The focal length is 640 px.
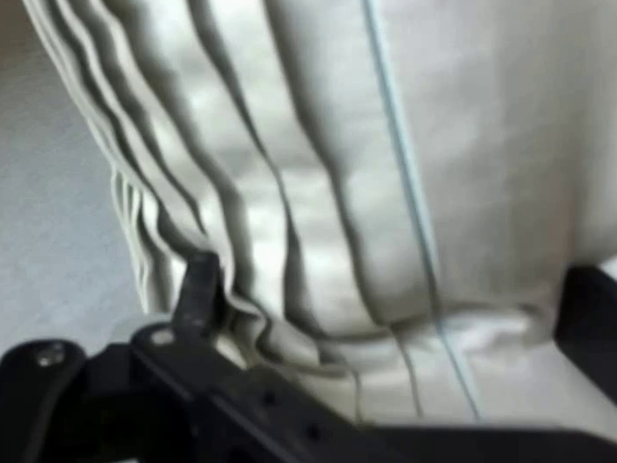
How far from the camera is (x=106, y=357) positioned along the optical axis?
0.382 feet

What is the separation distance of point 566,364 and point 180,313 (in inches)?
3.89

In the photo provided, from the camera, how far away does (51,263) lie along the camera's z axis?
0.428 m

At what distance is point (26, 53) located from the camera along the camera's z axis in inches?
14.65

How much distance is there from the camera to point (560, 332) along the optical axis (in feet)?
0.536

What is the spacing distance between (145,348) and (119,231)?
31.5 centimetres

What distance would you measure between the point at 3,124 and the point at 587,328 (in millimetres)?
365

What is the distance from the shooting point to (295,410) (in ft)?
0.295

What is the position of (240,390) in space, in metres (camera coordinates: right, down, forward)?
(-0.010, 0.023, 0.093)

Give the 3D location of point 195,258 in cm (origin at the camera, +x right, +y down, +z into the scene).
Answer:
(-2.7, 0.7, 15.2)

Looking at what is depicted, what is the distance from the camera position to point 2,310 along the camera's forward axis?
453mm

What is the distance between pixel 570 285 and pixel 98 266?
335mm

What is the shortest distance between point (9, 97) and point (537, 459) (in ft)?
1.257

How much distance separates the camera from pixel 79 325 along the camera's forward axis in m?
0.448

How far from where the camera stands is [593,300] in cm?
15.1

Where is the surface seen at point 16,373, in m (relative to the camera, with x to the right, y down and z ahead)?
(-0.047, 0.023, 0.100)

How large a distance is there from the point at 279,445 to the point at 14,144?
0.374 m

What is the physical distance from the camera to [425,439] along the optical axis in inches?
3.76
